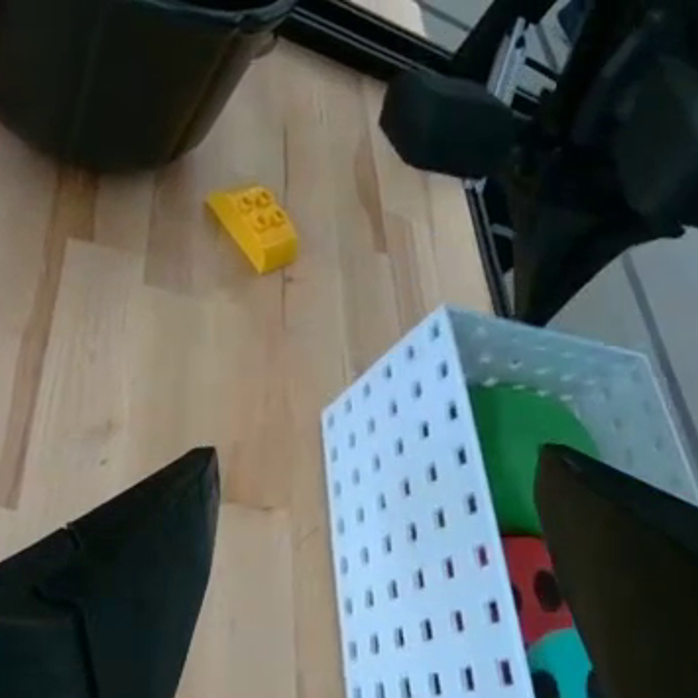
[request] Which way, and how far, should the hand shift sideways to be centered on the yellow block at <252, 225>?
[reply] left: 57 mm
[request] Along the line the hand is pointing, how far ahead of the fingertips does the yellow block at <252, 225> lie?
[reply] 306 mm
